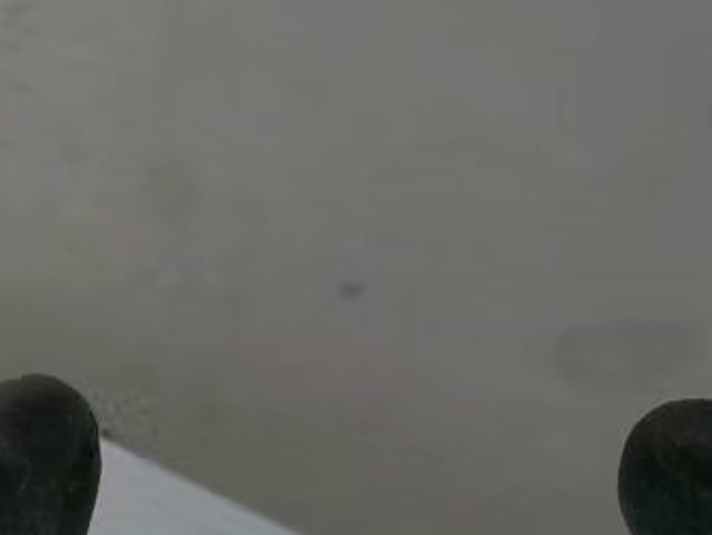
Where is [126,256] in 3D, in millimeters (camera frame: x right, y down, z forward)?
(-196, -9, 738)

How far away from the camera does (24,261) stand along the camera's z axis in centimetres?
76.6

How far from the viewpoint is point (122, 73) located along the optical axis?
73.1 centimetres

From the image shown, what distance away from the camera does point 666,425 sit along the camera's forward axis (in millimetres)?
95

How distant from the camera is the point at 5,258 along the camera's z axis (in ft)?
2.53

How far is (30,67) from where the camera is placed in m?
0.75

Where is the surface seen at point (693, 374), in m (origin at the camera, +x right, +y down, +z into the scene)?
(0.188, 0.060, 0.490)

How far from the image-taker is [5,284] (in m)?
0.77

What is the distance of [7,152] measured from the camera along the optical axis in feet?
2.51

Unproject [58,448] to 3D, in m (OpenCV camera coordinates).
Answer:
(-0.030, 0.018, 0.085)

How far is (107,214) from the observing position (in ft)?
2.43

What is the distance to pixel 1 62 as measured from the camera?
2.496 feet
